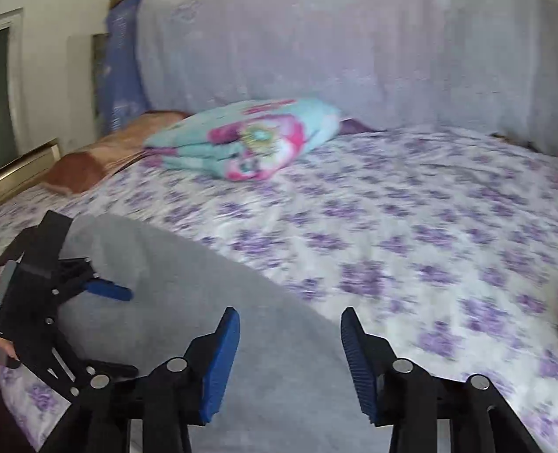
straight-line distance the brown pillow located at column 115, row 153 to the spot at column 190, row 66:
49.0 cm
